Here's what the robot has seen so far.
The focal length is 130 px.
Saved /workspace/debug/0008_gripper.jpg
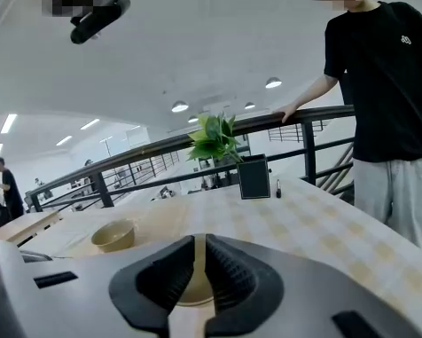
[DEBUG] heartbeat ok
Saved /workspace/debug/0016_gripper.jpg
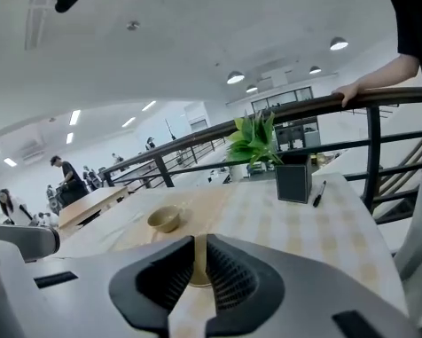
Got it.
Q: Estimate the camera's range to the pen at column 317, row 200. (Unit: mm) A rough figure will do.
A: approximately 319 millimetres
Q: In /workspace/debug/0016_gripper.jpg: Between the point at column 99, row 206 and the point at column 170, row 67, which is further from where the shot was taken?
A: the point at column 170, row 67
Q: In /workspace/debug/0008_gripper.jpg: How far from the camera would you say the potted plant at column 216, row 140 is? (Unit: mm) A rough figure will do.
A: approximately 348 millimetres
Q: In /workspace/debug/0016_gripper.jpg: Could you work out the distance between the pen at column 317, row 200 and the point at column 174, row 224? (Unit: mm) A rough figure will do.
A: approximately 424 millimetres
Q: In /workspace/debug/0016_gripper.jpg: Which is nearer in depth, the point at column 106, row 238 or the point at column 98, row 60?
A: the point at column 106, row 238
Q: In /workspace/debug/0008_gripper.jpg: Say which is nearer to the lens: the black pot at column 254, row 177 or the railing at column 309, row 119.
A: the black pot
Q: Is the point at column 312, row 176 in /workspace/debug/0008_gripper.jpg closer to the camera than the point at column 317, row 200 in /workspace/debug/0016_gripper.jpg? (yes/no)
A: no
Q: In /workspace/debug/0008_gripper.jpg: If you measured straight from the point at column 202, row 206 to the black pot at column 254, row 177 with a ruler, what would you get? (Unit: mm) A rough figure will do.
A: approximately 182 millimetres
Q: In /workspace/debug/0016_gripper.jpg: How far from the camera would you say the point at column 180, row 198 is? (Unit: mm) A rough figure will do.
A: approximately 615 millimetres
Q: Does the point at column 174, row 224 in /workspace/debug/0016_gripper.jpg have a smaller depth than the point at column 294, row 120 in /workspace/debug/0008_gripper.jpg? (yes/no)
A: yes
